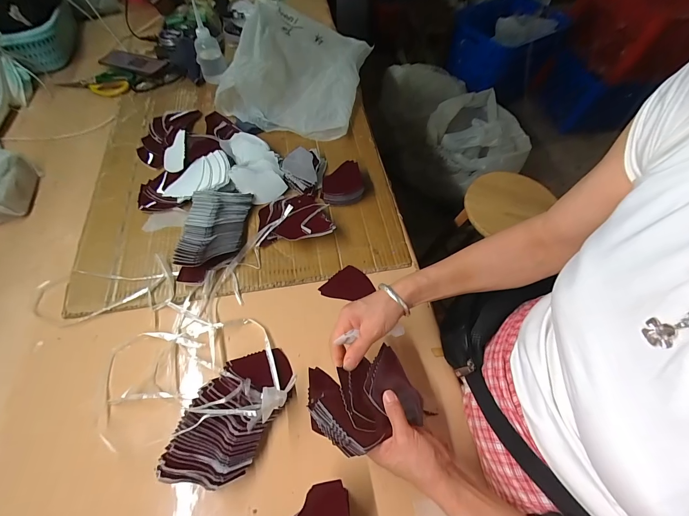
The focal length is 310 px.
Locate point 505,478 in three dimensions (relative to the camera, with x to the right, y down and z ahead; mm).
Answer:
(182, 249, 349)

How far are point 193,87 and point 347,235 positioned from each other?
2.055 ft

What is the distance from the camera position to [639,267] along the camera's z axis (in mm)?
204

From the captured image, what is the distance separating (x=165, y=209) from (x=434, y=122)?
1455mm

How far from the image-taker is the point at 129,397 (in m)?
0.440

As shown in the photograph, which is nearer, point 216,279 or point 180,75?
point 216,279

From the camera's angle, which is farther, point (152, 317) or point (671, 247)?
point (152, 317)

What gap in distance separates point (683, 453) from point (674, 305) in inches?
3.15

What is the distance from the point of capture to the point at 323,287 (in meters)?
0.550

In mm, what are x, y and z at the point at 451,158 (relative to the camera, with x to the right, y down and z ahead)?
(531, -496, 1534)

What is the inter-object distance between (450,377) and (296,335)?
25.0 centimetres

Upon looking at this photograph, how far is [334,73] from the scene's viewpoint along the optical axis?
816 mm

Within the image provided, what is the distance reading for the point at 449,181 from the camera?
148.7 cm

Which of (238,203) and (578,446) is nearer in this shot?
(578,446)

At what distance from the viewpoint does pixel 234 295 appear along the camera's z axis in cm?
54.1

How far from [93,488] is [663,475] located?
596 millimetres

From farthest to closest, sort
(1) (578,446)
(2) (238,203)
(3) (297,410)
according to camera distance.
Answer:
(2) (238,203) → (3) (297,410) → (1) (578,446)

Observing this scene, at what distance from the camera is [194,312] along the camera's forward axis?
52.5 cm

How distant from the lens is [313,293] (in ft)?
1.789

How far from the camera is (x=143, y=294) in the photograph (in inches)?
20.75

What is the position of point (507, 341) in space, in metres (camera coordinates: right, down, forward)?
(0.205, 0.105, 0.388)

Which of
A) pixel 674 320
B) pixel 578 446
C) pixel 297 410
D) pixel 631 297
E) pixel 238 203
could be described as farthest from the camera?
pixel 238 203

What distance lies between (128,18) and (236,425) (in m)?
1.224
